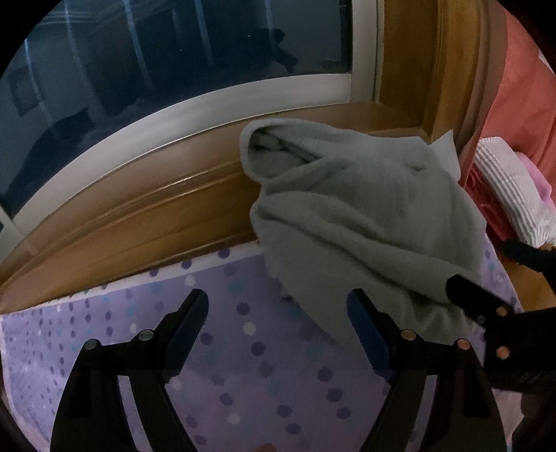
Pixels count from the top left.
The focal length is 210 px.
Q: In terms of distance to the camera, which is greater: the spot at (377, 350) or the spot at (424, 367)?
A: spot at (377, 350)
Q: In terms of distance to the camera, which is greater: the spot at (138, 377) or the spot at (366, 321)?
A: spot at (366, 321)
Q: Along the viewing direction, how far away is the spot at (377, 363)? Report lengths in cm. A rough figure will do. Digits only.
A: 6
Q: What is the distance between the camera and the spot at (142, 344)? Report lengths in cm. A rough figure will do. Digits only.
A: 6
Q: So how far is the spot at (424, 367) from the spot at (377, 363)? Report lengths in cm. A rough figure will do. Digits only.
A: 2
